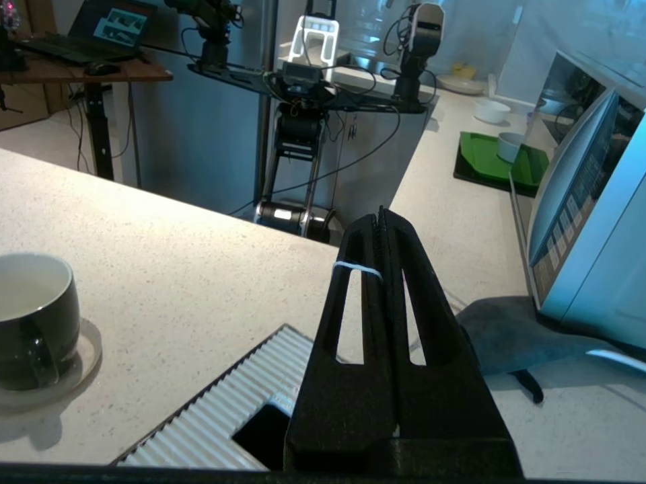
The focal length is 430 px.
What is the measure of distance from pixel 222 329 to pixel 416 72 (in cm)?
114.7

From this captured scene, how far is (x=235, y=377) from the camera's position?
0.795 feet

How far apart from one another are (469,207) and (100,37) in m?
1.481

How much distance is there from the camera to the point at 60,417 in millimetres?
369

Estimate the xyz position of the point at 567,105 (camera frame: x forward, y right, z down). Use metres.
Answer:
(0.630, 0.368, -0.206)

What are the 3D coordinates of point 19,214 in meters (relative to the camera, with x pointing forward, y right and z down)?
(0.605, -0.413, -0.038)

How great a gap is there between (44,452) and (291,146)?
3.871 feet

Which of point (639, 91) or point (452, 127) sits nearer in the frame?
point (639, 91)

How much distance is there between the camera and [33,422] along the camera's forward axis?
36.2 centimetres

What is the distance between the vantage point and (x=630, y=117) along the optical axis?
0.417m

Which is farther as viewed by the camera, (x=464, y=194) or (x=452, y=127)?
(x=452, y=127)

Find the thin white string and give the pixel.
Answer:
(354, 267)

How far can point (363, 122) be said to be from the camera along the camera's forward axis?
5.231 feet

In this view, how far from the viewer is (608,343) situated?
1.520ft

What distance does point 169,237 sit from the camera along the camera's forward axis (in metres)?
0.601

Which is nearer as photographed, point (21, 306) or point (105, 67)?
point (21, 306)

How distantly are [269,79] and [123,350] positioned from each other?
1.080 m

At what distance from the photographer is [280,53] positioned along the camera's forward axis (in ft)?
5.430

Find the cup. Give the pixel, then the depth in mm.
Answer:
[11, 320], 329 mm
